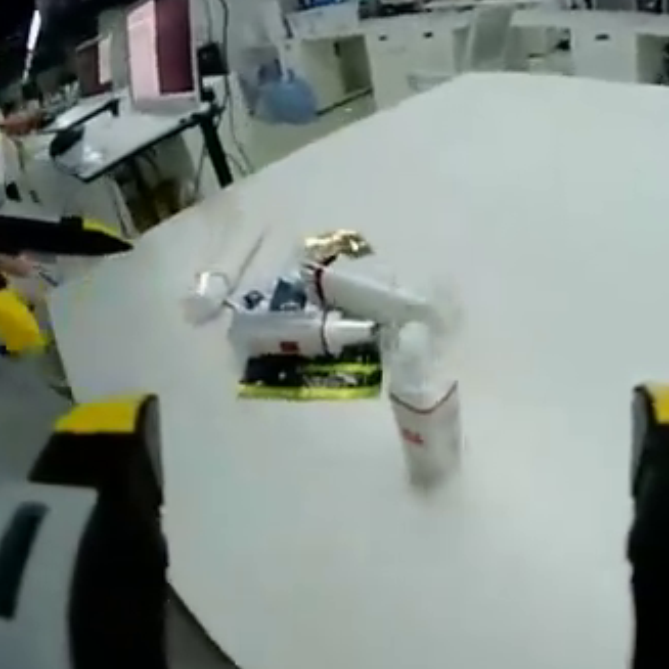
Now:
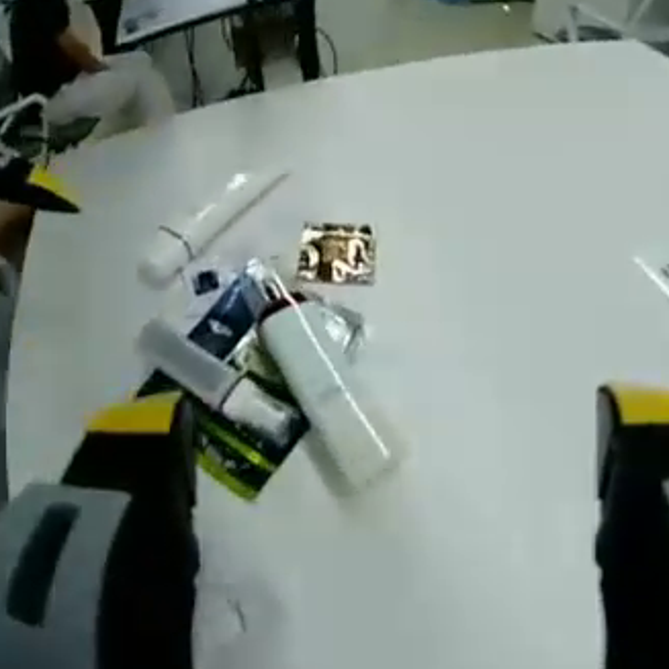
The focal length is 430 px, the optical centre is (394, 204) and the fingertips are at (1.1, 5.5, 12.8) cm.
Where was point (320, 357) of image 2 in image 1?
[381, 290]
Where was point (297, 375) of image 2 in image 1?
[368, 309]
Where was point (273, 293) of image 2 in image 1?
[315, 267]
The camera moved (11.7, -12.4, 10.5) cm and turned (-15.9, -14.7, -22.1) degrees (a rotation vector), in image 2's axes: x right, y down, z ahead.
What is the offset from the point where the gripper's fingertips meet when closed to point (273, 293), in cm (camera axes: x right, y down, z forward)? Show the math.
Same point in image 1: (315, 267)
Lens distortion: small
With the camera's turn undone = (315, 267) rotated by (15.9, 14.7, 22.1) degrees = (429, 136)
Shift in y = 136 - 293 = -157 px
Pixels from centre = 136 - 204 = -68 px
Depth = (focal length · move down - pixels from centre · move ahead) / shift = (430 · (-12.4) - (-68) · 10.5) / (-157) = (-5332 - (-714)) / (-157) = -4618 / (-157) = 29.4 cm
Right of the camera ≈ -8.7 cm
Down from the camera ≈ 6.4 cm
Offset = (right, down, depth) - fingertips = (-8.7, 6.4, 29.4) - (1.1, 5.5, 12.8) = (-9.8, 0.9, 16.6) cm
Would closing now pinch that exact spot? no
